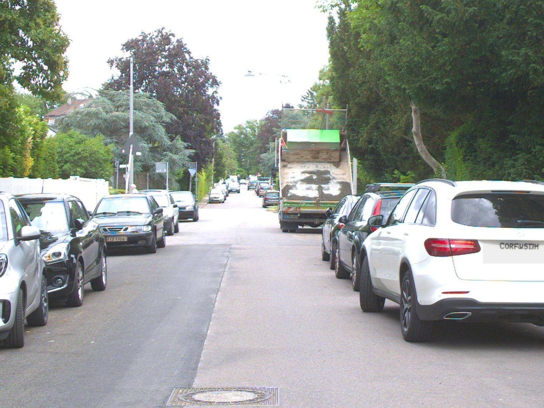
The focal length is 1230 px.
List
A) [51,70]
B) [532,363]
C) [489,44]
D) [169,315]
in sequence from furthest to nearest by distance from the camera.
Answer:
[489,44] → [51,70] → [169,315] → [532,363]

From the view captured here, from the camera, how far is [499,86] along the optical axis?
27.7 m

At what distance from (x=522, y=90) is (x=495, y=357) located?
1727 centimetres

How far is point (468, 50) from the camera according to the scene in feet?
84.1

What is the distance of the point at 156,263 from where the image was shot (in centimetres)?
2525

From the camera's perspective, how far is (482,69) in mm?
26023

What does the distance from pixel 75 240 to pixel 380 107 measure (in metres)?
29.6

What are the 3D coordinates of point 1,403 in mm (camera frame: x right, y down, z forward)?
(-1954, 1432, 8874)

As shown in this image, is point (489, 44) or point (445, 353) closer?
point (445, 353)

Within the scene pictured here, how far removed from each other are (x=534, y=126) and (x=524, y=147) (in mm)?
1075

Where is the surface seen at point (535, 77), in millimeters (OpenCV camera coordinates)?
(5465, -2606, 25519)

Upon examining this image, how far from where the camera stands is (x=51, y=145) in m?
35.8

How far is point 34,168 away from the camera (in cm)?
3393

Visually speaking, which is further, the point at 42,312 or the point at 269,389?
the point at 42,312

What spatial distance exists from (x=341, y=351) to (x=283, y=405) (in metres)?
3.23

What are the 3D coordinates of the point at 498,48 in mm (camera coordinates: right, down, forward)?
(4737, -3223, 25750)

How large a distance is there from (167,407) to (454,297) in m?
3.93

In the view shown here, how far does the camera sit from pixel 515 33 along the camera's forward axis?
26.5 m

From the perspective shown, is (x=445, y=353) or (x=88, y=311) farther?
(x=88, y=311)

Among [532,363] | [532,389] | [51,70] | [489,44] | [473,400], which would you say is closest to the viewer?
[473,400]

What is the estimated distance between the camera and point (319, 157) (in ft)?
143

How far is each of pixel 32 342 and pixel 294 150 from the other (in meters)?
31.8

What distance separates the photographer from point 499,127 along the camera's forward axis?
2874 cm
